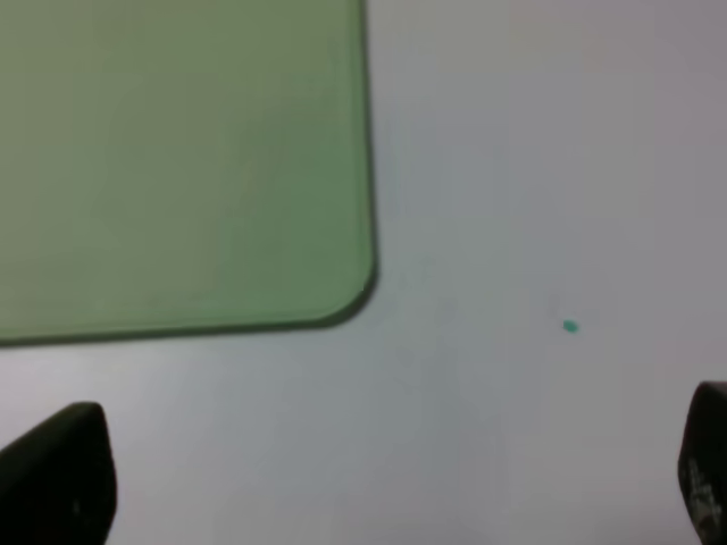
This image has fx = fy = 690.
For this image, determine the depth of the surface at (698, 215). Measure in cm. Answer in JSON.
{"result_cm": 39.3}

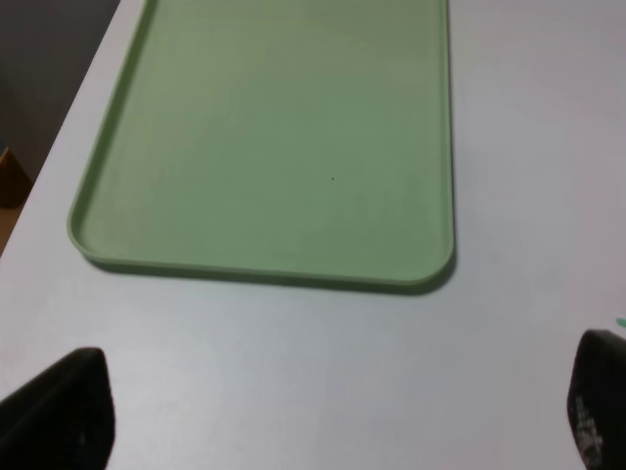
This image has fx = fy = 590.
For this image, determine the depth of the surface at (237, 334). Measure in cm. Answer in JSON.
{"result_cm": 37.5}

